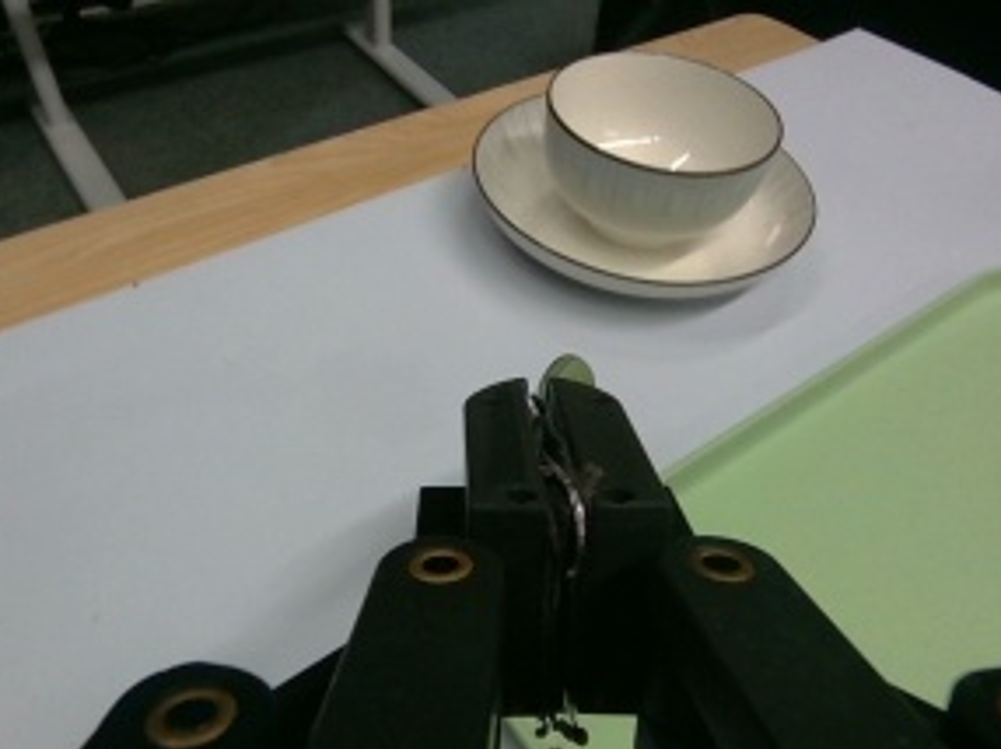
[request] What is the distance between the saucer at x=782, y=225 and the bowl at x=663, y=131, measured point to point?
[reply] I get 0.081 m.
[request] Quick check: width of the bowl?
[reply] Around 0.111 m across.
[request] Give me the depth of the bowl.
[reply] It's 0.409 m away.
